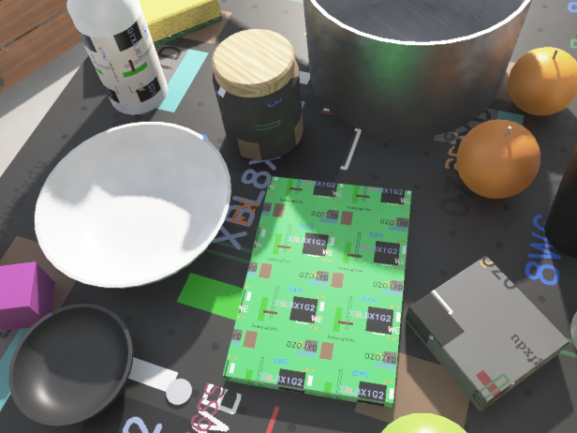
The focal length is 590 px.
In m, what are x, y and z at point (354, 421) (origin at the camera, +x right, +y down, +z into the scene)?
(0.047, 0.146, 0.418)

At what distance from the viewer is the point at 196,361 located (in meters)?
0.449

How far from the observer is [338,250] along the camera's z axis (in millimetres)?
476

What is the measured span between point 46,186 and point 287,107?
0.214 m

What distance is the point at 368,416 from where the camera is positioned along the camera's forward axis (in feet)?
1.374

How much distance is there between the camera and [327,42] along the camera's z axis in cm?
49.9

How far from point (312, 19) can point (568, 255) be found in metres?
0.288

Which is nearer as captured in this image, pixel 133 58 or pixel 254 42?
pixel 254 42

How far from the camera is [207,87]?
60.3 cm

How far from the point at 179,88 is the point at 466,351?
0.381 m

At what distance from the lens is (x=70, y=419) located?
16.44 inches

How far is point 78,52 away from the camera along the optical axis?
183.3 centimetres

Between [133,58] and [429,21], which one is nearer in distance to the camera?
[133,58]

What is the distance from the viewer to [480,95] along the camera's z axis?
525 millimetres

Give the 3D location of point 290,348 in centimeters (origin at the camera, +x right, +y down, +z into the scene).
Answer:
(0.2, 9.8, 43.5)

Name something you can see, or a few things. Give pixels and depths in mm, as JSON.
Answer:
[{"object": "sponge", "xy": [178, 14], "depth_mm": 621}, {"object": "box", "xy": [484, 332], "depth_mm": 418}, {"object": "jar", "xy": [258, 94], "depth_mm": 472}, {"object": "book", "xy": [324, 292], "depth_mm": 457}]

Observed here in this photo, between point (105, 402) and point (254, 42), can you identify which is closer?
point (105, 402)

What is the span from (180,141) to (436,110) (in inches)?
9.00
